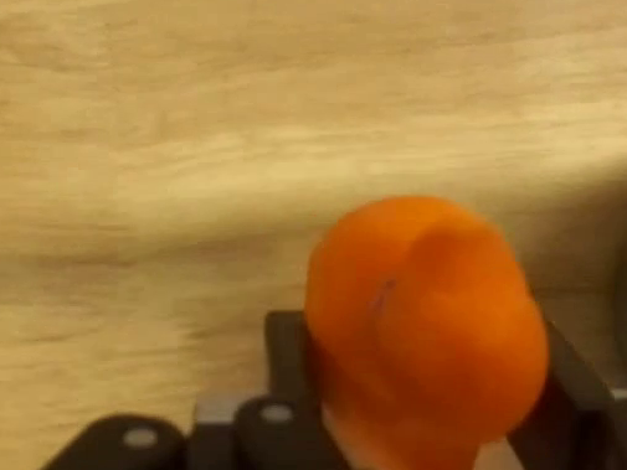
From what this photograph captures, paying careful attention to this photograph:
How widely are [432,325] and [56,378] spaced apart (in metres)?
0.131

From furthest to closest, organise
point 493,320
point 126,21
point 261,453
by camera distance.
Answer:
point 126,21 → point 493,320 → point 261,453

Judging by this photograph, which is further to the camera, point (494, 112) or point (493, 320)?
point (494, 112)

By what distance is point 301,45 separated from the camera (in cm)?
22.8

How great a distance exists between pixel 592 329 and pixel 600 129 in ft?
0.164

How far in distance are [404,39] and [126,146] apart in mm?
74

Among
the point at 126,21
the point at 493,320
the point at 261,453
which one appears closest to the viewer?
the point at 261,453

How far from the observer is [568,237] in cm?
23.4

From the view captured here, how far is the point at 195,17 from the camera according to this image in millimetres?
227

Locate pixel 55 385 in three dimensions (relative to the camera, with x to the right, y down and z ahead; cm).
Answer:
(-6.8, 4.0, 23.4)

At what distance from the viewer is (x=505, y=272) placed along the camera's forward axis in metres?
0.142

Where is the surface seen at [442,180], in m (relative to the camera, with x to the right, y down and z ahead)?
(0.032, -0.014, 0.232)

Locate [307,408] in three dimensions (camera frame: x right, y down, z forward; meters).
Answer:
(-0.001, 0.025, 0.128)

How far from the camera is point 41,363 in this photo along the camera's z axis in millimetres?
233

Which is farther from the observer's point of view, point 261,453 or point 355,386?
point 355,386

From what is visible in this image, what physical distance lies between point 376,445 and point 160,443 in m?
0.046

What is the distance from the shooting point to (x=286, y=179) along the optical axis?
231 millimetres

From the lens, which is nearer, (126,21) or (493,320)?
(493,320)

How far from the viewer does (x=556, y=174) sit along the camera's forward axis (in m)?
0.232

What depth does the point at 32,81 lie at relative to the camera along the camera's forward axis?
0.227 metres

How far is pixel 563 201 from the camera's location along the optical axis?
0.765ft

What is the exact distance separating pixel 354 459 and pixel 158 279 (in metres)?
0.096

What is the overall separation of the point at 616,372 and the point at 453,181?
0.064 metres
